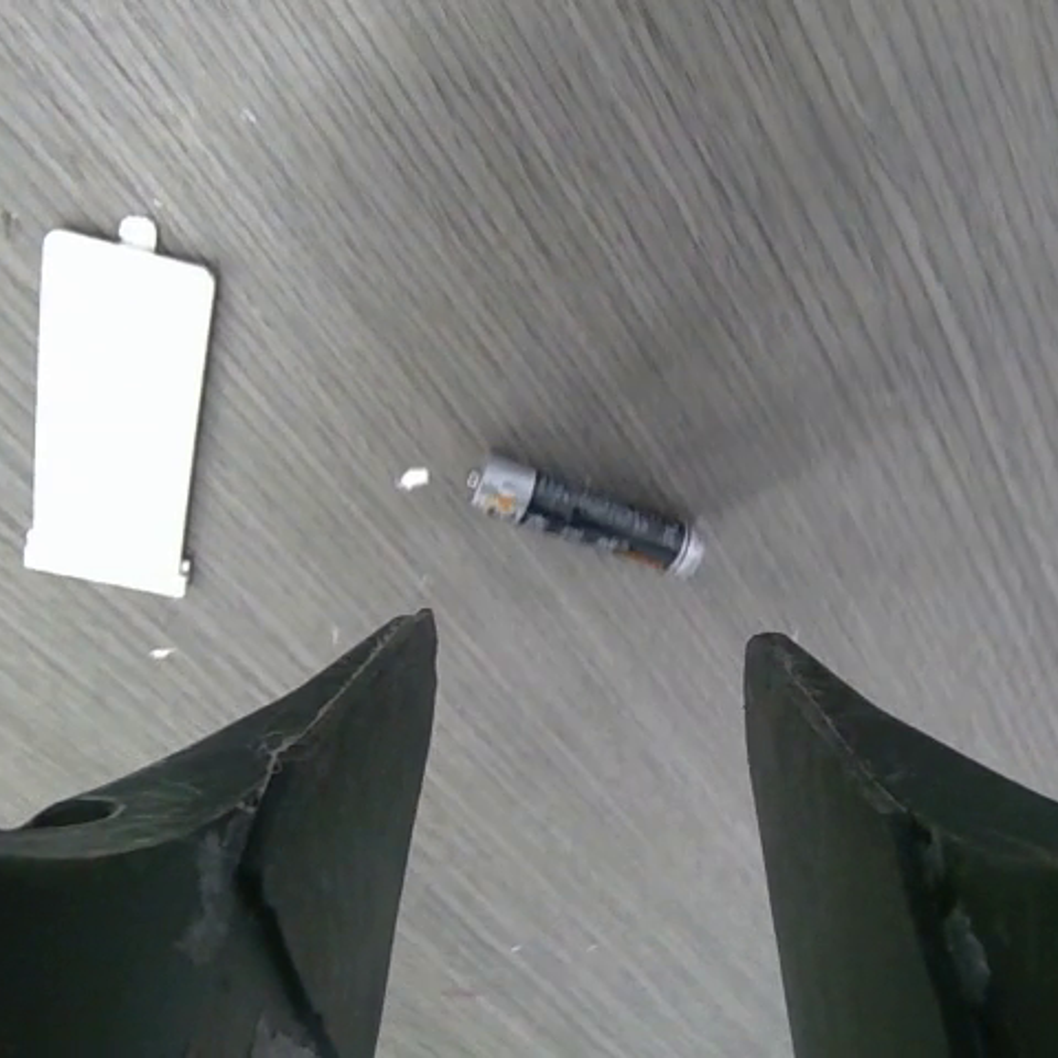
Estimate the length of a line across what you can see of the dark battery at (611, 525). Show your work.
True span ≈ 4.6 cm
Opposite edges: (470, 478), (702, 555)
Span in the image = √((702 − 470)² + (555 − 478)²) = 244 px
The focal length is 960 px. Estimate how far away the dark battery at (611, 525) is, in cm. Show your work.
Depth = focal length × true span / span in the image = 960 × 4.6 / 244 = 18.1 cm
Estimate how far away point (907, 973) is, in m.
0.066
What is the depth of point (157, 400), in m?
0.152
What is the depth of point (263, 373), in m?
0.154
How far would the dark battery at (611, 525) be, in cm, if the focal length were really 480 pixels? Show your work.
Depth = focal length × true span / span in the image = 480 × 4.6 / 244 = 9.0 cm
